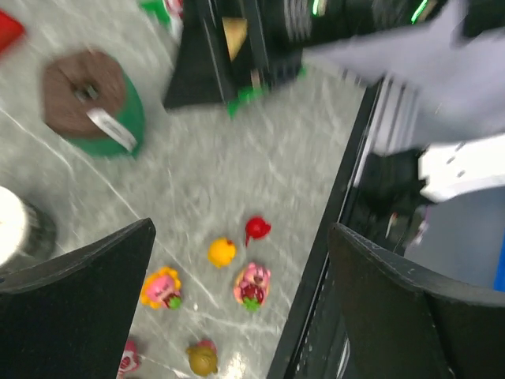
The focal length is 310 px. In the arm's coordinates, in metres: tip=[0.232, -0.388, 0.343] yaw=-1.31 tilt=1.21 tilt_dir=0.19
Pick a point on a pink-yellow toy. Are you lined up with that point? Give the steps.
Pink-yellow toy: pixel (160, 292)
Spot straight below the gripper: (203, 273)
Error right in the image ~ -0.056 m
Error up in the image ~ -0.028 m
Image right, in the arm's axes = (cos(yaw), sin(yaw)) = (cos(-1.31), sin(-1.31)) = (0.258, -0.966)
Image up, in the arm's axes = (-sin(yaw), cos(yaw)) = (0.966, 0.258)
Move = error right * image right + error up * image up = -0.056 * (0.258, -0.966) + (-0.028) * (0.966, 0.258) = (-0.041, 0.047) m
Target = tip + move = (0.232, -0.388) + (-0.041, 0.047) = (0.191, -0.341) m
Length of the move = sqrt((-0.041)**2 + 0.047**2) = 0.062 m
Lined up (within 0.02 m)? 0.062 >= 0.02, so no
